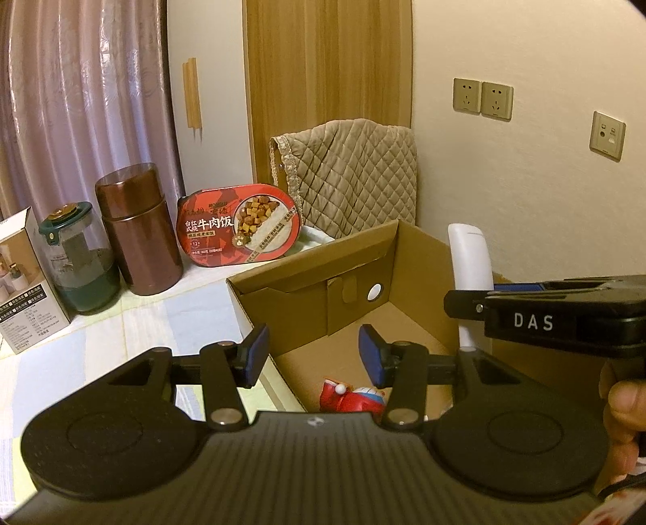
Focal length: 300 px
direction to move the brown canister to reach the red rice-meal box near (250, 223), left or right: right
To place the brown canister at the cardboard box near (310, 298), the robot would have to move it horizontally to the right in the image.
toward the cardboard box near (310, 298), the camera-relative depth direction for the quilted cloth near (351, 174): closer
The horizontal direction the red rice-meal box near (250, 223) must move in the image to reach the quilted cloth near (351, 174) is right.
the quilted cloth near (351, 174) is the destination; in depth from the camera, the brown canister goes farther
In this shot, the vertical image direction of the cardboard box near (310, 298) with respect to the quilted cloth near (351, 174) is down.
